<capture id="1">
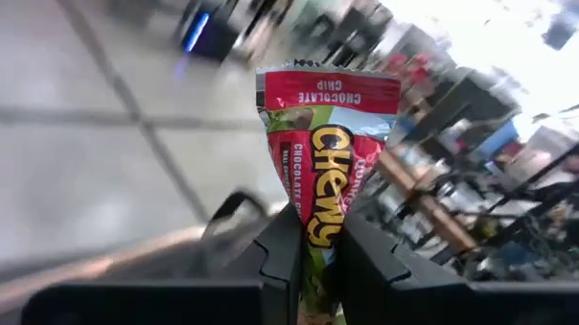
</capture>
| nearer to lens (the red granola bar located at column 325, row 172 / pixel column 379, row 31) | red granola bar located at column 325, row 172 |
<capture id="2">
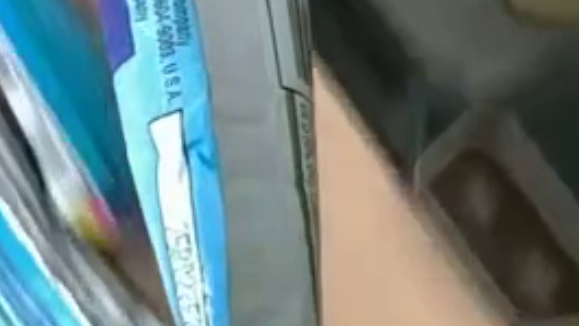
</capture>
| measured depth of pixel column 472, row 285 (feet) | 0.6 |
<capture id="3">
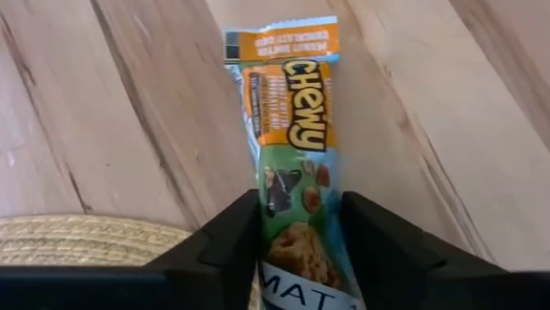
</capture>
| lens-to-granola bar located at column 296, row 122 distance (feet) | 0.3 |
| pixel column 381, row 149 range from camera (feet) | 0.4 |
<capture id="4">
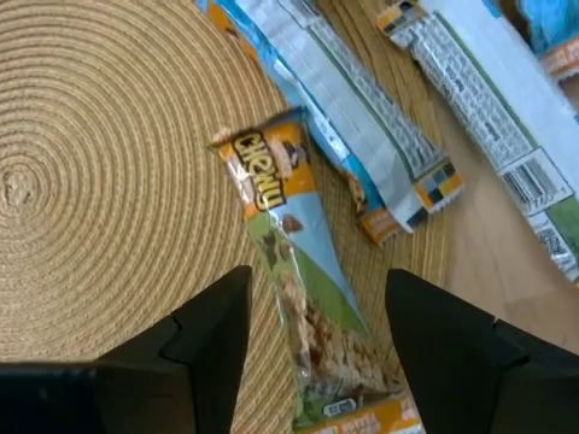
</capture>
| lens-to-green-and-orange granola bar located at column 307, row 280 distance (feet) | 0.5 |
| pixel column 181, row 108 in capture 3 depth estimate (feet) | 0.4 |
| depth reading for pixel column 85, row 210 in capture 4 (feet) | 0.6 |
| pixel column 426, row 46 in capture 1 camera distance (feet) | 12.1 |
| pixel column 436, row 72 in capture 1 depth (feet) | 11.9 |
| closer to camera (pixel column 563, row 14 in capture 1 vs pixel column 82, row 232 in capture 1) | pixel column 82, row 232 in capture 1 |
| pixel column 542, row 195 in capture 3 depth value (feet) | 0.3 |
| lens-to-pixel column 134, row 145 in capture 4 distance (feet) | 0.6 |
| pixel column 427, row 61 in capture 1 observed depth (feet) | 12.0 |
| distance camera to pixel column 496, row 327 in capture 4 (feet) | 0.2 |
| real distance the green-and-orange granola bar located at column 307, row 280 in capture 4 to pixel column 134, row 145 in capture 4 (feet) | 0.3 |
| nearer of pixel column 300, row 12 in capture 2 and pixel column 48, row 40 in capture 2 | pixel column 300, row 12 in capture 2 |
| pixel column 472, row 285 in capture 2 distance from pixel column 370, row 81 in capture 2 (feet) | 0.2 |
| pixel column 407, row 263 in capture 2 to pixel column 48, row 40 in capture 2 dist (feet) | 0.3 |
